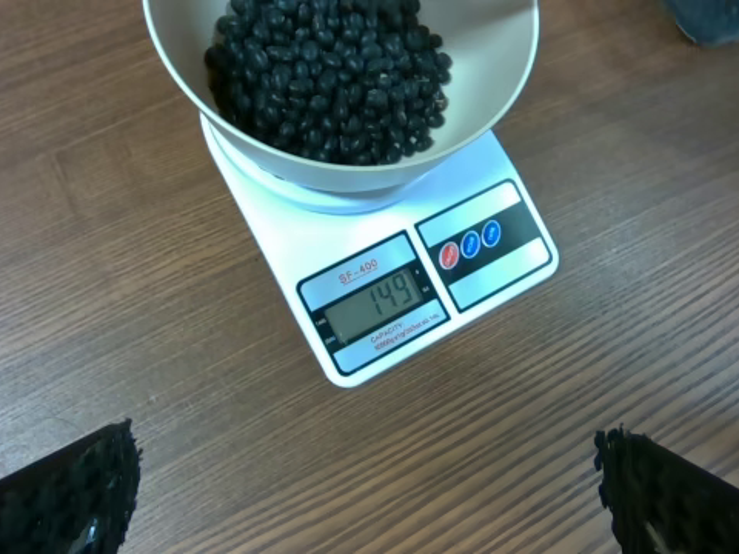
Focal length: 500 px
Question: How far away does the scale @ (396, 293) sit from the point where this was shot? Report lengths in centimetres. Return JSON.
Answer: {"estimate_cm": 27.3}

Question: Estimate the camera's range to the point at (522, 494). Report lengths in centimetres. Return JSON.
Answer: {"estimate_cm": 27.4}

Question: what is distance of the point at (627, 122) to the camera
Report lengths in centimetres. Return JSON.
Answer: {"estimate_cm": 33.8}

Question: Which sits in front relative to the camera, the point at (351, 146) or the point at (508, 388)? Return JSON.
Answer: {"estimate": "point at (351, 146)"}

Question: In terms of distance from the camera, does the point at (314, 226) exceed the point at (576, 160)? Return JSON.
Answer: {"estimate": false}

